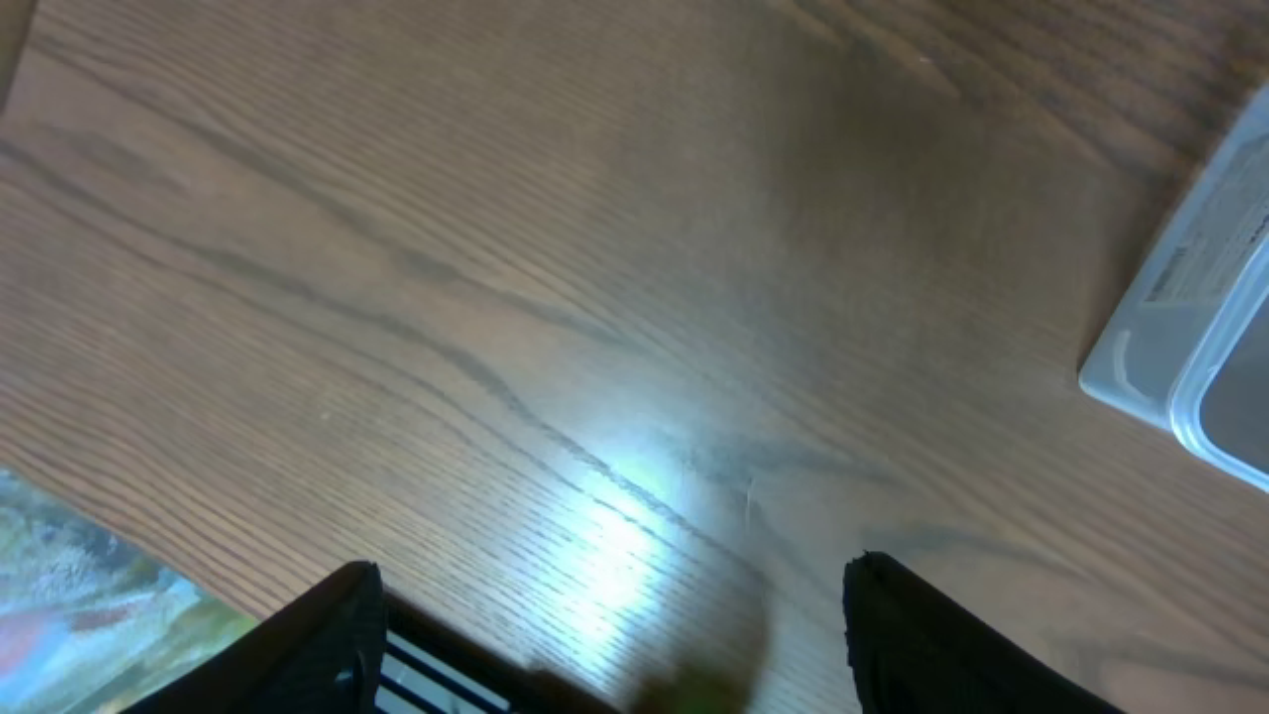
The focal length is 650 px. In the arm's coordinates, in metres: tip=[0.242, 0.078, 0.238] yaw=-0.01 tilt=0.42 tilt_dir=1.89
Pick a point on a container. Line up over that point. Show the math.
Container: pixel (1178, 359)
Spot straight below the gripper: (704, 394)
Gap right in the image ~ 0.173 m
Gap up in the image ~ 0.027 m
Image right, in the arm's axes = (cos(yaw), sin(yaw)) = (cos(-0.01), sin(-0.01)) = (1.000, -0.010)
Image up, in the arm's axes = (-sin(yaw), cos(yaw)) = (0.010, 1.000)
Move = gap right * image right + gap up * image up = 0.173 * (1.000, -0.010) + 0.027 * (0.010, 1.000) = (0.173, 0.025) m
Target = tip + move = (0.242, 0.078) + (0.173, 0.025) = (0.415, 0.103) m
Distance to move = sqrt(0.173**2 + 0.025**2) = 0.175 m
Already lined up (within 0.02 m)? 0.175 >= 0.02, so no
